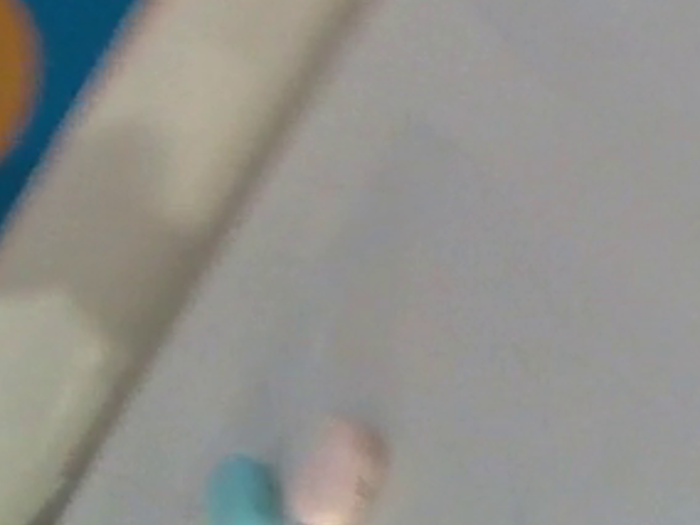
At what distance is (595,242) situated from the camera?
0.490 metres

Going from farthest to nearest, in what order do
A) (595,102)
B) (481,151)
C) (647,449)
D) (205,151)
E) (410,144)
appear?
(205,151)
(410,144)
(481,151)
(595,102)
(647,449)

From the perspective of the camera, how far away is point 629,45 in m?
0.533

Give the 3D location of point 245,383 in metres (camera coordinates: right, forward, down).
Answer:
(-0.068, 0.670, 0.081)

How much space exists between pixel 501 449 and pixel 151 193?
0.422m

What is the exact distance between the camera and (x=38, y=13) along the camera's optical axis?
0.722 meters

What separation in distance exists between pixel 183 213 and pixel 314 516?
0.354 meters

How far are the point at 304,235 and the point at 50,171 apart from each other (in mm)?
204

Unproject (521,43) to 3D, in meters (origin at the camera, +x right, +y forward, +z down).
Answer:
(0.110, 0.609, -0.141)

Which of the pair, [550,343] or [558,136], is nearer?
[550,343]

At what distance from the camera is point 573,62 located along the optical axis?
563 mm

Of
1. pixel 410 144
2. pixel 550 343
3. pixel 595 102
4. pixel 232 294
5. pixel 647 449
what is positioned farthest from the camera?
pixel 232 294

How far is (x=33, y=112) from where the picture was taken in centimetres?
73.8

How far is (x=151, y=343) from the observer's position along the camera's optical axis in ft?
2.736

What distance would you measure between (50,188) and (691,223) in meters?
0.495

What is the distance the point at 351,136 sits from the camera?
0.709 metres

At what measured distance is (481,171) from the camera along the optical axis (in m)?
0.584

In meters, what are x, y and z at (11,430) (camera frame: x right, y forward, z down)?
(-0.258, 0.795, 0.129)

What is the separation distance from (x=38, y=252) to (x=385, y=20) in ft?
1.032

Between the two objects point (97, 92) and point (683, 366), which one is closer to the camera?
point (683, 366)

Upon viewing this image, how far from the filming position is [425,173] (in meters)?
0.623

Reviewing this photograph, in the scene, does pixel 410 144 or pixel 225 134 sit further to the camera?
pixel 225 134

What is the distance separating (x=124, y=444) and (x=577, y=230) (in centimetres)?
40.7
